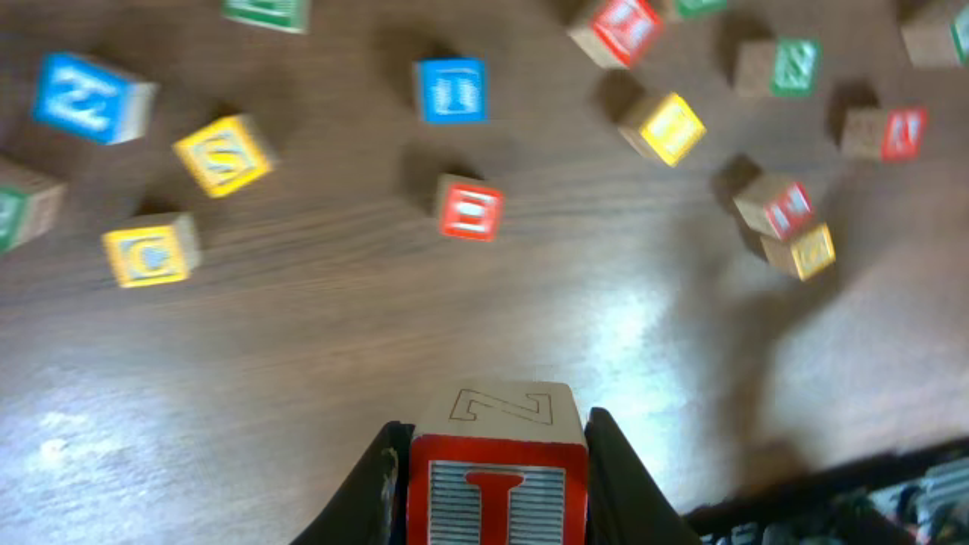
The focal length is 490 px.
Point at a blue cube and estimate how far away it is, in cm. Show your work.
Position in the image: (451, 77)
Edge pixels: (417, 91), (486, 91)
Span in pixels = 486 - 417 = 69 px
True span ≈ 3.6 cm
Distance from the camera = focal length * true span / span in pixels = 490 * 3.6 / 69 = 25.6 cm
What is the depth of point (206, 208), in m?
0.274
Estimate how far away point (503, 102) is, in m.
0.292
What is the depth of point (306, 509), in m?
0.364
